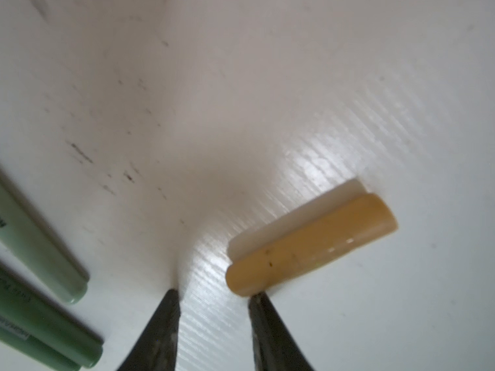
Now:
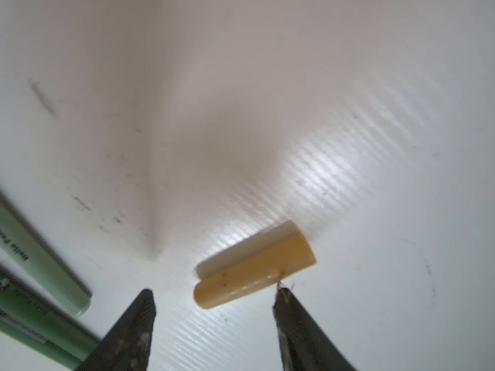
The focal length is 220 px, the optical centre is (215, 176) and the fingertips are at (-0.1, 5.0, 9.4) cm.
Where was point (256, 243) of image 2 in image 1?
[309, 210]
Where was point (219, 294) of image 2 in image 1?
[261, 277]
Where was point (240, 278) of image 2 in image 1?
[292, 254]
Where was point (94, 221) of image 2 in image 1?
[96, 178]
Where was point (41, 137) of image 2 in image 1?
[27, 52]
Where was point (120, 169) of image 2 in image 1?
[135, 103]
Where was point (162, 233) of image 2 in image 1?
[185, 196]
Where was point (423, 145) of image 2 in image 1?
out of view
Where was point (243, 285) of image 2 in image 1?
[295, 263]
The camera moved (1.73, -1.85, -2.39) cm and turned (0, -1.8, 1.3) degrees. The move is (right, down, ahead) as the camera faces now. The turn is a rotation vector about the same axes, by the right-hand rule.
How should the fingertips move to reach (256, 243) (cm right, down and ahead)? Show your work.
In image 1: (309, 210)
Lens distortion: small
Corrected for the turn = (309, 210) rotated by (0, 1.8, -1.3) degrees = (318, 208)
Disparity in x = 318 - 256 = 62 px
Pixels from centre = 318 - 215 = 103 px
Depth = (focal length * move right - pixels from centre * move ahead) / disparity = (220 * 1.73 - 103 * (-2.39)) / 62 = (380.6 - (-246.17)) / 62 = 626.77 / 62 = 10.1 cm
Right of the camera ≈ 1.9 cm
Down from the camera ≈ 2.9 cm
From the fingertips = (right, down, depth) - fingertips = (1.9, 2.9, 10.1) - (-0.1, 5.0, 9.4) = (2.0, -2.1, 0.7) cm
Between the fingers? no
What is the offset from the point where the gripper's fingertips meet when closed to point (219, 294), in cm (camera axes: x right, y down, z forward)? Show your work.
In image 1: (261, 277)
Lens distortion: small
Corrected for the turn = (261, 277) rotated by (0, 1.8, -1.3) degrees = (271, 277)
Disparity in x = 271 - 219 = 52 px
Pixels from centre = 271 - 215 = 56 px
Depth = (focal length * move right - pixels from centre * move ahead) / disparity = (220 * 1.73 - 56 * (-2.39)) / 52 = (380.6 - (-133.84)) / 52 = 514.44 / 52 = 9.9 cm
Right of the camera ≈ 0.2 cm
Down from the camera ≈ 5.0 cm
From the fingertips = (right, down, depth) - fingertips = (0.2, 5.0, 9.9) - (-0.1, 5.0, 9.4) = (0.3, 0.0, 0.5) cm
Between the fingers? yes
